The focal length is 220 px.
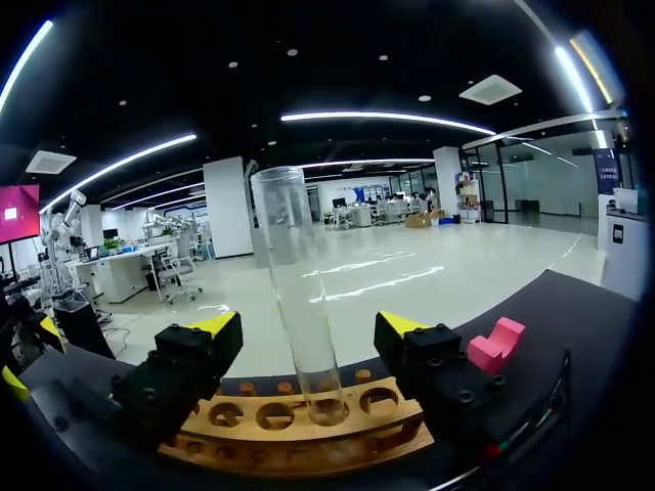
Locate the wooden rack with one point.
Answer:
[307,429]

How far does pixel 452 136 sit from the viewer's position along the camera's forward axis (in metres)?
4.330

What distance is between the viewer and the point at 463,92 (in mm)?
2297

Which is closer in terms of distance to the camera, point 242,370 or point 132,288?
point 242,370

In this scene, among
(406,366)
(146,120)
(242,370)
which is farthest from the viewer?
(146,120)

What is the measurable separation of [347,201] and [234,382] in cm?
549.1

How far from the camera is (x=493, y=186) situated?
13.238ft

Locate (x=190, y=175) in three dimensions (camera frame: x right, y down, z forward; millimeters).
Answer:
(-3226, -1649, 4833)

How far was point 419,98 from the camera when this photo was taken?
8.997 ft

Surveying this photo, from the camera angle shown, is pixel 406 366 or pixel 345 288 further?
pixel 345 288

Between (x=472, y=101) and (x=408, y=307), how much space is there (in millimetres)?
3726

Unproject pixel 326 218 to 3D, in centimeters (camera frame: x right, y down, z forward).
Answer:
(33.0, -52.7, 568.1)

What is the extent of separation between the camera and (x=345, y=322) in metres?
1.791

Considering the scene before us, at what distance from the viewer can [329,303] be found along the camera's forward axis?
2214 mm

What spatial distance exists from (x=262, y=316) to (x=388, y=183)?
4.874 m

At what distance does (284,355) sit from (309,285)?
1.585 meters

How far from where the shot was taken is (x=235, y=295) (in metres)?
2.621

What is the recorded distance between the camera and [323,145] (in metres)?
4.740
